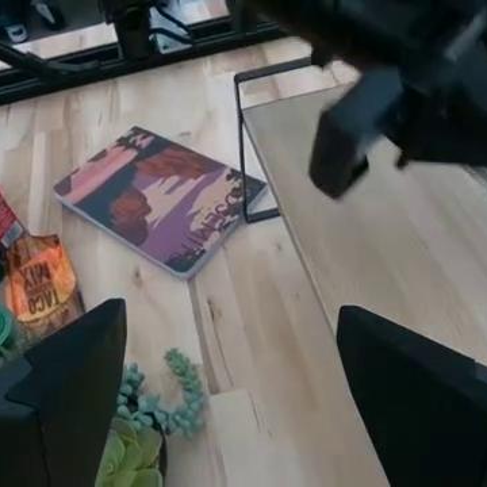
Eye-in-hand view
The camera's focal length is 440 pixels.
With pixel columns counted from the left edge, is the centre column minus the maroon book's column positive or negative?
positive
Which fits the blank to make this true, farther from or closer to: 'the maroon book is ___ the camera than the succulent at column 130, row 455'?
farther from
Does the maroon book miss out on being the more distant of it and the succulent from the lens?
no
